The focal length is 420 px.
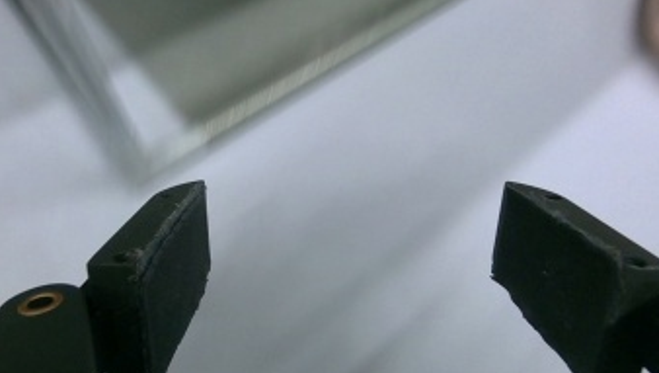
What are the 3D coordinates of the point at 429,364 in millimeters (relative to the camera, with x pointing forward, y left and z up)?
(143, -33, -59)

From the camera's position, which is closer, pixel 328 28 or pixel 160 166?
pixel 160 166

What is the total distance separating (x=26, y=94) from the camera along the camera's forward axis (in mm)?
192

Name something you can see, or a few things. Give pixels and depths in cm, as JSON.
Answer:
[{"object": "rack", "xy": [88, 73], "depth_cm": 20.0}]

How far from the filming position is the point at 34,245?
156mm

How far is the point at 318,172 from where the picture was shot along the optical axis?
0.177 metres

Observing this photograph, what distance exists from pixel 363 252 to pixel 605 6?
0.669 ft

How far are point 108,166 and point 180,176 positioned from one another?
1.23 inches

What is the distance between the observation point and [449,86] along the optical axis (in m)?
0.204

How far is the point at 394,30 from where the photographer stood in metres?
0.221

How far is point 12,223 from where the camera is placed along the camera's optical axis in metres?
0.160

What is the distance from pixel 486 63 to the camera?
8.37 inches

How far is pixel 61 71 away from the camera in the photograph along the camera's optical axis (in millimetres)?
200

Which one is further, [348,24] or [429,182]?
[348,24]

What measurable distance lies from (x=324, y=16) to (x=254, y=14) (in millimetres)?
38

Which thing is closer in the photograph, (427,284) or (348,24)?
(427,284)

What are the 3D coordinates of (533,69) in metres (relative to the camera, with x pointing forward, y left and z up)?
(0.212, -0.101, 0.058)

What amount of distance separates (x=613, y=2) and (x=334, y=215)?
208 mm
